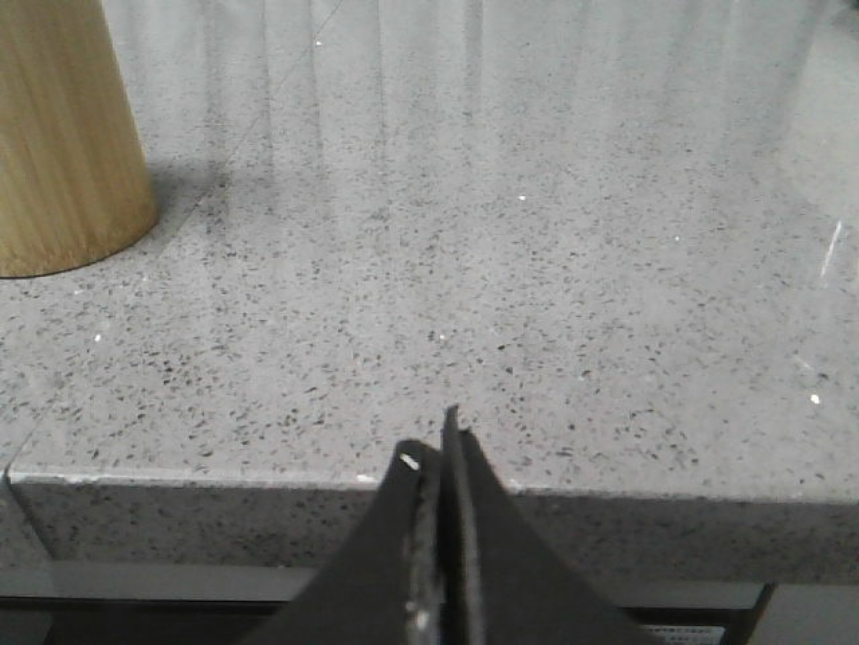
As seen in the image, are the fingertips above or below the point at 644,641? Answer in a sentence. The fingertips appear above the point at 644,641 in the image.
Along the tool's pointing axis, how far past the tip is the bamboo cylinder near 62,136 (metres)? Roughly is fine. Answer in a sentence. In the pointing direction, the distance still to close between the jaws and the bamboo cylinder near 62,136 is 0.14 m.
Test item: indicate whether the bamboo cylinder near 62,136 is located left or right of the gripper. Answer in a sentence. To bring the tool in line with the bamboo cylinder near 62,136, nudge it left.
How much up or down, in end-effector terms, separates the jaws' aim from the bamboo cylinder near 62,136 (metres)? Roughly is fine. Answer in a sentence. In the tool frame, the up-or-down offset from the tool line to the bamboo cylinder near 62,136 is 0.04 m up.
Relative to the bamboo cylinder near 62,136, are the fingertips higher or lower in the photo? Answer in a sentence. The fingertips are lower in the photo.
